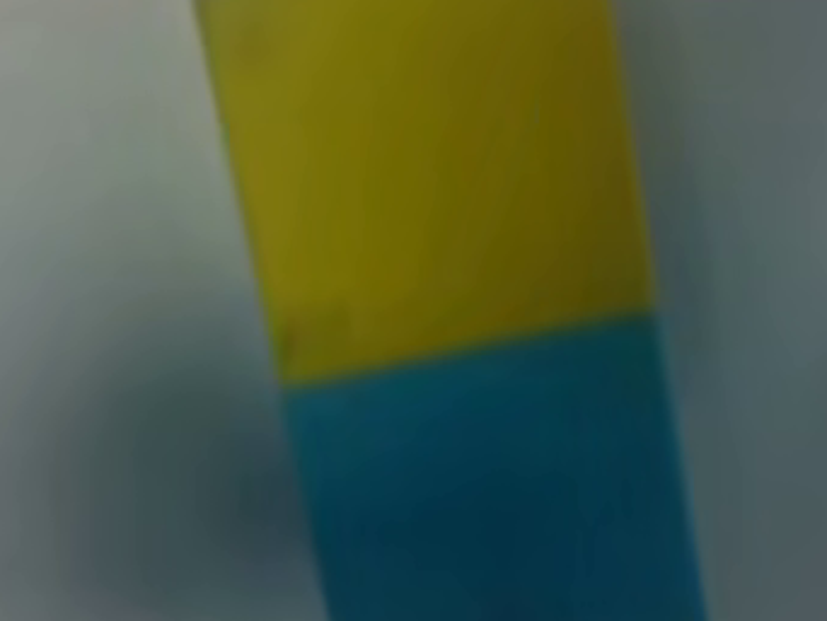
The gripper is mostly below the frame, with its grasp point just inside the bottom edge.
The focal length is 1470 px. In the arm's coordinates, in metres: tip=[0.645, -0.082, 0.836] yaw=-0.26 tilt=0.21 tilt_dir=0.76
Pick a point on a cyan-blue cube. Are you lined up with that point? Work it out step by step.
Cyan-blue cube: at (494, 515)
Going straight down, the gripper lands at: (363, 450)
Offset right in the image ≈ 0.015 m
Offset up in the image ≈ -0.009 m
Image right, in the arm's axes = (cos(yaw), sin(yaw)) = (cos(-0.26), sin(-0.26)) = (0.966, -0.257)
Image up, in the arm's axes = (-sin(yaw), cos(yaw)) = (0.257, 0.966)
Move = offset right · image right + offset up · image up = 0.015 · (0.966, -0.257) + (-0.009) · (0.257, 0.966) = (0.012, -0.013) m
Goal = tip + move = (0.645, -0.082) + (0.012, -0.013) = (0.657, -0.095) m
Distance to move = √(0.012² + (-0.013)²) = 0.018 m
Lined up (within 0.02 m)? 0.018 < 0.02, so yes
